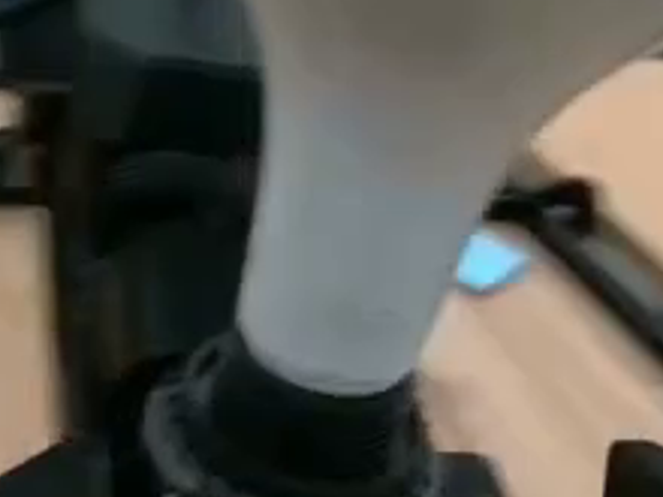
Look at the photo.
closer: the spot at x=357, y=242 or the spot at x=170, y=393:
the spot at x=357, y=242
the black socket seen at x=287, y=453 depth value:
171 mm
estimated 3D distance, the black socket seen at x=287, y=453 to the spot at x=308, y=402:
11 mm
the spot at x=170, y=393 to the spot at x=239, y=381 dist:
19 mm
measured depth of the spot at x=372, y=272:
155 mm
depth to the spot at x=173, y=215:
239 mm
